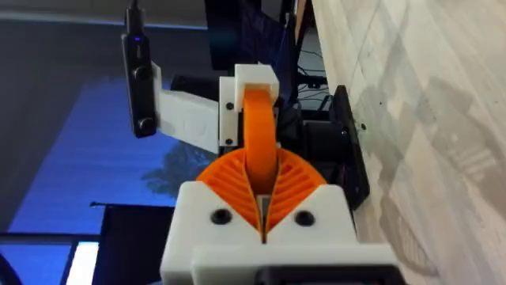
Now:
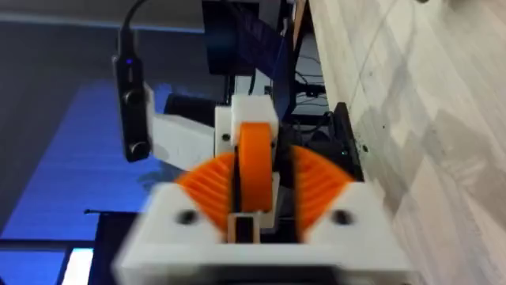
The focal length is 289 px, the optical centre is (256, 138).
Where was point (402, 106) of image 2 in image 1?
[397, 80]
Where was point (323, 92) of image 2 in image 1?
[325, 82]
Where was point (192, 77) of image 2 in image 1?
[195, 73]
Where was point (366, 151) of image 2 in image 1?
[364, 129]
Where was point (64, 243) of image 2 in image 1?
[70, 236]
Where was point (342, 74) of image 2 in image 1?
[342, 58]
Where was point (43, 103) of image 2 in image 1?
[49, 100]
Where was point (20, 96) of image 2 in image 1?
[26, 93]
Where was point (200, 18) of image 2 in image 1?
[203, 15]
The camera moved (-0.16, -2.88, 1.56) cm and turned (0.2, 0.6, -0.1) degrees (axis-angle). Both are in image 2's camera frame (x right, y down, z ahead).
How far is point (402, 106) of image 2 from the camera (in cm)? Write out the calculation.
Match in image 1: (397, 80)
Lens distortion: small
Without the rotation = (397, 80) rotated by (-0.2, -0.6, 0.1) degrees = (393, 82)
Shift in y = 82 - 106 = -24 px
Pixels from centre = 82 - 138 = -56 px
Depth = (focal length · move down - pixels from centre · move ahead) / shift = (289 · (-2.88) - (-56) · 1.56) / (-24) = (-832.32 - (-87.36)) / (-24) = -744.96 / (-24) = 31.0 cm
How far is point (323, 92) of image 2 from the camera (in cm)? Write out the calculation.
Match in image 1: (325, 82)
Lens distortion: small
Without the rotation = (325, 82) rotated by (-0.2, -0.6, 0.1) degrees = (322, 83)
Shift in y = 83 - 92 = -9 px, too small to triangulate
Depth by eye ≈ 102.9 cm
